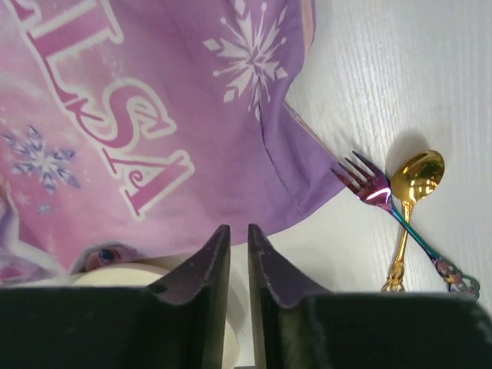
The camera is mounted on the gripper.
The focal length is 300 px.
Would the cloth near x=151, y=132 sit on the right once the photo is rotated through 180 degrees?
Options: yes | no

yes

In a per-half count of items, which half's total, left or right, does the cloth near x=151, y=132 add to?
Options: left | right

left

